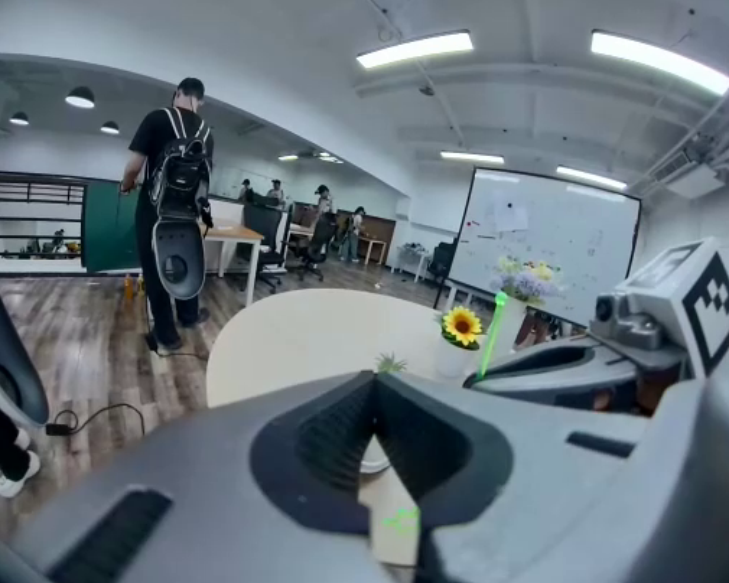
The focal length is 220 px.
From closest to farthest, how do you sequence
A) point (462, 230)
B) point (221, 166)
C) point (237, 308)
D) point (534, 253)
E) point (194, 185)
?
point (194, 185)
point (534, 253)
point (462, 230)
point (237, 308)
point (221, 166)

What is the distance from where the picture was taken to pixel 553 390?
0.296ft

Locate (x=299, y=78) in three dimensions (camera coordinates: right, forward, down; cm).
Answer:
(-93.4, 207.3, -284.5)

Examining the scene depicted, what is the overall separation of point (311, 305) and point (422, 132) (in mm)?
4437

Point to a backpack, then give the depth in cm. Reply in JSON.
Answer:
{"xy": [173, 220], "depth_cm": 90.1}

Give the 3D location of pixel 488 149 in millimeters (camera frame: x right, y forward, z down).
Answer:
(2299, 3131, -2588)

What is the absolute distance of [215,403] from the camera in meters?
0.31

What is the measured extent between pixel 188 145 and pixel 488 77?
10.386 ft

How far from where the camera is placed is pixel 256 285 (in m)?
2.50

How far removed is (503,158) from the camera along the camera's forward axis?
2838 mm

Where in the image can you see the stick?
[492, 335]

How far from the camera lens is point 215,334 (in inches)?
59.05

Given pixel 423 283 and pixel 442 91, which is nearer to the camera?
pixel 442 91

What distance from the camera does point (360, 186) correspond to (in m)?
5.07

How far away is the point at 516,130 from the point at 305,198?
4.61 metres

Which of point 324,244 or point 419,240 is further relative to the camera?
point 419,240

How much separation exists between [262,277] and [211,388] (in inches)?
96.95

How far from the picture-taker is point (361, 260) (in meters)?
5.46

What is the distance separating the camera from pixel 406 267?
5191 millimetres
